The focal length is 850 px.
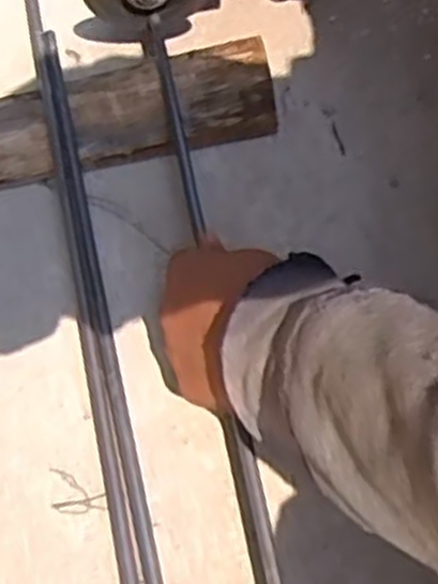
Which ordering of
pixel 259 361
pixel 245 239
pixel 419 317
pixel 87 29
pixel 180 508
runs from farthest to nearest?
pixel 87 29 > pixel 245 239 > pixel 180 508 > pixel 259 361 > pixel 419 317

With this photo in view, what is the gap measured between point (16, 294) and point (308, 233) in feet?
0.630

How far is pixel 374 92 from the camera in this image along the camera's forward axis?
58.7 cm

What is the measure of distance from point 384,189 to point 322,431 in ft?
0.973

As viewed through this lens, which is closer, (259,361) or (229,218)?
(259,361)

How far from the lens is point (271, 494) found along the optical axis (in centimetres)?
46.5

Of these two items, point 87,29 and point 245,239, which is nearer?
point 245,239

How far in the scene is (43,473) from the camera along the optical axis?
0.472m

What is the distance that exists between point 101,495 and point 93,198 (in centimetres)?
19.3

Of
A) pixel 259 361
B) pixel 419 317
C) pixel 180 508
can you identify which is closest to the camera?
pixel 419 317

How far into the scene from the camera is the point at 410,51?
1.950 feet

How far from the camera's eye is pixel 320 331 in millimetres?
311

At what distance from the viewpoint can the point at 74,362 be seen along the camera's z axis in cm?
50.0

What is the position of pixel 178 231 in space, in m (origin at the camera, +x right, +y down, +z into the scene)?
(-0.026, -0.038, 0.534)

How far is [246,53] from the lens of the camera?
0.555m

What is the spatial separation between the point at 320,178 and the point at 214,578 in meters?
0.266

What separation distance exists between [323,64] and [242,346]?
0.992 ft

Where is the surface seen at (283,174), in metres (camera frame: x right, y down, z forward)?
(0.044, -0.080, 0.571)

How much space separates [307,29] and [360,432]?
1.341ft

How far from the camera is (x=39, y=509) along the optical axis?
46.4 centimetres

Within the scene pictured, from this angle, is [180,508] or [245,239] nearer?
[180,508]

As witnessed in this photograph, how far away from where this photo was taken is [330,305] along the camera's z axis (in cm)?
32.1

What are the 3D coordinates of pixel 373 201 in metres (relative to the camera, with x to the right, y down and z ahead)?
(0.104, -0.061, 0.568)
